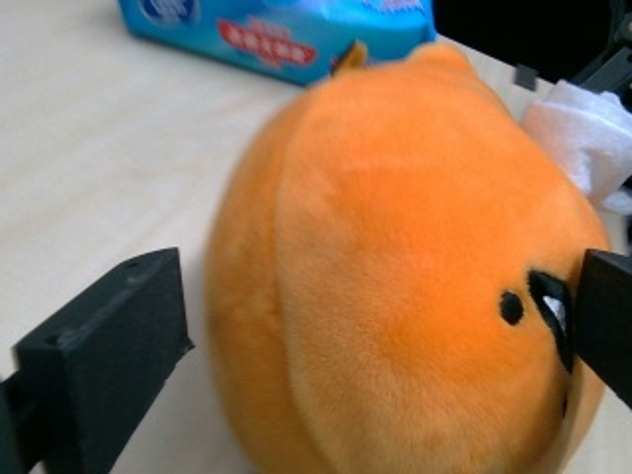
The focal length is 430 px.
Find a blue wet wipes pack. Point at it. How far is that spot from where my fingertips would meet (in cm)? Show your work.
Where the fingertips would meet: pixel (376, 265), depth ~ 11.4 cm
Blue wet wipes pack: pixel (283, 38), depth ~ 25.8 cm
Ahead = object depth - fingertip depth = 25.8 - 11.4 = 14.4 cm
Right of the fingertips ~ -4.4 cm
Down from the fingertips ~ -12.7 cm
Distance = sqrt(ahead**2 + right**2 + down**2) = sqrt(14.4**2 + (-4.4)**2 + (-12.7)**2) = 19.7 cm
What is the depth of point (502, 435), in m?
0.086
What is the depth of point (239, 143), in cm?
23.2
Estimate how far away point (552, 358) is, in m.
0.085
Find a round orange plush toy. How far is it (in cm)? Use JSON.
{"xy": [405, 232], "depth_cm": 7.8}
